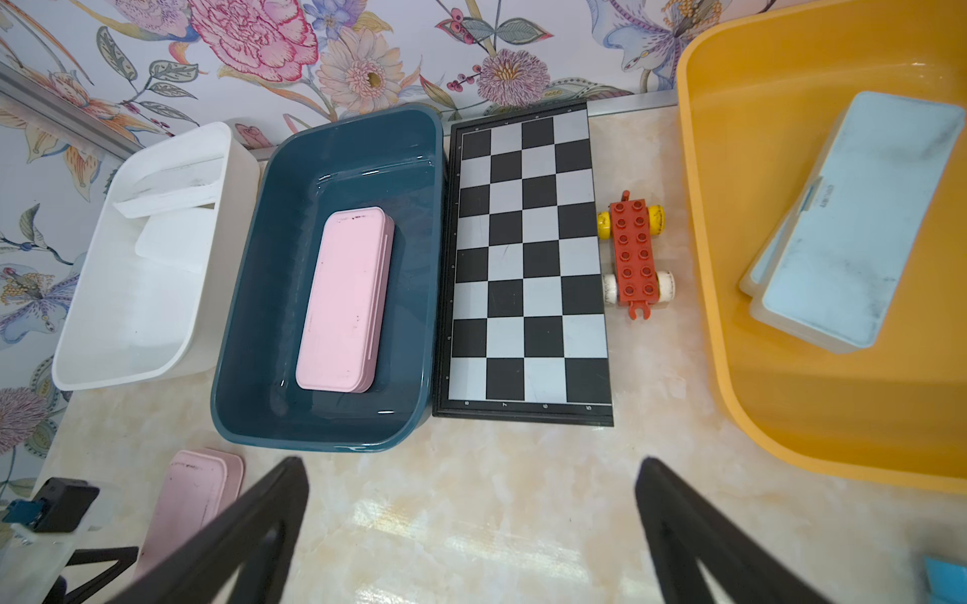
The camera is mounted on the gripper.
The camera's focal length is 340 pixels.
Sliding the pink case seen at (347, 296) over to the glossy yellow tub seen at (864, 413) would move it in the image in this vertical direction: down.
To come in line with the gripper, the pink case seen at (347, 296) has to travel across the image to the right.
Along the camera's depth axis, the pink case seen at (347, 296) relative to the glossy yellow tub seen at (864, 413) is farther.
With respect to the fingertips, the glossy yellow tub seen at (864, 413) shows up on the right side of the frame.
